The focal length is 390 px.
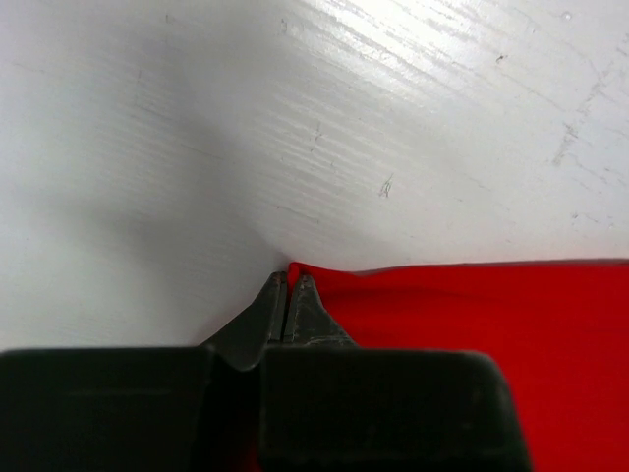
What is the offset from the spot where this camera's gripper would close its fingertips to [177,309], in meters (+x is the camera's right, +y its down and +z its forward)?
(-0.046, 0.011, 0.004)

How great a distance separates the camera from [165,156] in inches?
4.83

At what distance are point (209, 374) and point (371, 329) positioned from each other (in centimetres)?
12.9

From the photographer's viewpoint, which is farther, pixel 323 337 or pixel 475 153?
pixel 475 153

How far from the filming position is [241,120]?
0.392ft

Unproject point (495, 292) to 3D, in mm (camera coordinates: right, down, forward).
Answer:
(80, 22, 162)

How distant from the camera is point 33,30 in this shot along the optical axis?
10.2cm

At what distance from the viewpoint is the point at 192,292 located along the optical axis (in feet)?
0.492

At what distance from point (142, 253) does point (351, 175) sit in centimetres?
8.0

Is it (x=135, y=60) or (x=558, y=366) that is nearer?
(x=135, y=60)

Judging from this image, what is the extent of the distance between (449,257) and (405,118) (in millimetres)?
61

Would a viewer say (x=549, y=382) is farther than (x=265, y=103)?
Yes

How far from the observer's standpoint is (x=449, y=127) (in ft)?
0.419

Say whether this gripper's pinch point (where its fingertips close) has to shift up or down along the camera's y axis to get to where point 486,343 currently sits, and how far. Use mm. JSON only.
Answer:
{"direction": "down", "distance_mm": 31}

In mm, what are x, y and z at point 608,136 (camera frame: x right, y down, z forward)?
(107, -37, 135)

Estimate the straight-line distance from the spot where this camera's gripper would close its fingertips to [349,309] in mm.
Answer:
27

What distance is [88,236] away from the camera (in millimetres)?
134

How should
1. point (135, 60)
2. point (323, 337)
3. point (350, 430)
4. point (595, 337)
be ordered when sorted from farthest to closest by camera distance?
1. point (595, 337)
2. point (135, 60)
3. point (323, 337)
4. point (350, 430)

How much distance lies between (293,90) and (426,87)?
42mm

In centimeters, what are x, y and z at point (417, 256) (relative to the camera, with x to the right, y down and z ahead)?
(4.4, 0.6, 15.3)

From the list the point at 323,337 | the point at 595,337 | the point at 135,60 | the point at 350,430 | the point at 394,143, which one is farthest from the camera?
the point at 595,337

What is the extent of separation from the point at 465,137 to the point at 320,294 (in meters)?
0.078

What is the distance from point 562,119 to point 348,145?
0.074 m

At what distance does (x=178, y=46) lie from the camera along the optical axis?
10.7 centimetres

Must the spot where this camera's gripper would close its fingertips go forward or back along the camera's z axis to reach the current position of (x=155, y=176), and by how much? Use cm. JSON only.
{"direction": "back", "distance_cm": 2.4}

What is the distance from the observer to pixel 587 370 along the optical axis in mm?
189

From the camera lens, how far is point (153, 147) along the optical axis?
12.1 cm
